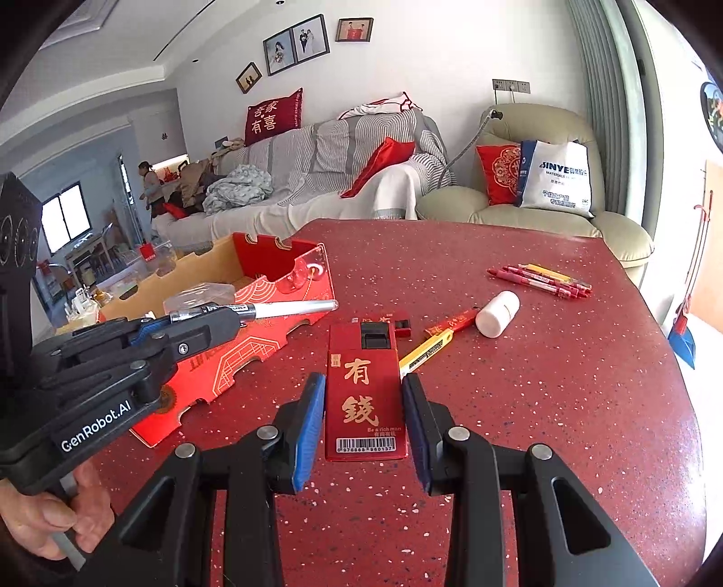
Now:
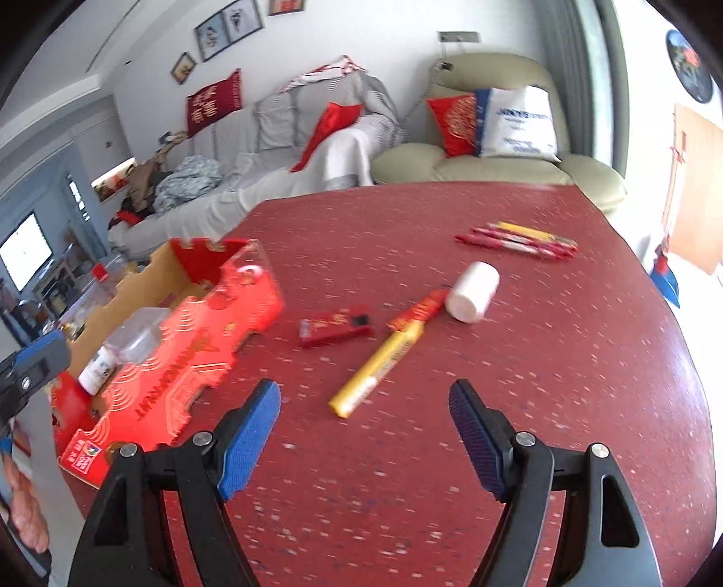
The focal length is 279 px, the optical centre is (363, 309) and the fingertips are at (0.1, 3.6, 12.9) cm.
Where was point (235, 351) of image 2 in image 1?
[287, 334]
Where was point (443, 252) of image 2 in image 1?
[476, 282]
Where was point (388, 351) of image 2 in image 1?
[424, 348]
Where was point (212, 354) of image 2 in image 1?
[269, 331]
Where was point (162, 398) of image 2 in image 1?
[215, 358]
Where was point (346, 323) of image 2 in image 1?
[390, 324]
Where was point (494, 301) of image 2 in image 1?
[515, 324]
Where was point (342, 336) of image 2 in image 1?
[386, 334]
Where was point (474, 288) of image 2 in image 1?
[499, 310]
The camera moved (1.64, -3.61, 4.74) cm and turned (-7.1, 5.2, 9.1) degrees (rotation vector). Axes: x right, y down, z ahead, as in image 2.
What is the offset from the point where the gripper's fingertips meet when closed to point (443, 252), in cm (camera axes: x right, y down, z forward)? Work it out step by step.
Same point in image 1: (476, 282)
Lens distortion: small
With the camera's turn undone = (476, 282) rotated by (7.1, -5.2, -9.1) degrees = (442, 232)
Shift in y = 232 - 252 = -20 px
Pixels from centre = 232 - 309 = -77 px
Depth = (focal length × move down - pixels from centre × move ahead) / shift = (279 × (-3.61) - (-77) × 4.74) / (-20) = (-1007.19 - (-364.98)) / (-20) = -642.21 / (-20) = 32.1 cm
Right of the camera ≈ 9.6 cm
Down from the camera ≈ -6.9 cm
Offset = (right, down, depth) - fingertips = (9.6, -6.9, 32.1) - (0.1, 3.6, 12.9) = (9.5, -10.5, 19.2) cm
If I closed now, would that point be between the fingertips? no
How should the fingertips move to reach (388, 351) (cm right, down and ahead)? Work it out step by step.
Same point in image 1: (424, 348)
Lens distortion: small
With the camera's turn undone = (424, 348) rotated by (7.1, -5.2, -9.1) degrees = (400, 305)
Shift in y = 305 - 351 = -46 px
Pixels from centre = 305 - 309 = -4 px
Depth = (focal length × move down - pixels from centre × move ahead) / shift = (279 × (-3.61) - (-4) × 4.74) / (-46) = (-1007.19 - (-18.96)) / (-46) = -988.23 / (-46) = 21.5 cm
Right of the camera = (x - centre x) × depth / focal length = (388 - 363) × 21.5 / 279 = 1.9 cm
Down from the camera = (y - centre y) × depth / focal length = (351 - 309) × 21.5 / 279 = 3.2 cm
Offset = (right, down, depth) - fingertips = (1.9, 3.2, 21.5) - (0.1, 3.6, 12.9) = (1.8, -0.4, 8.6) cm
If I closed now, would that point be between the fingertips? no
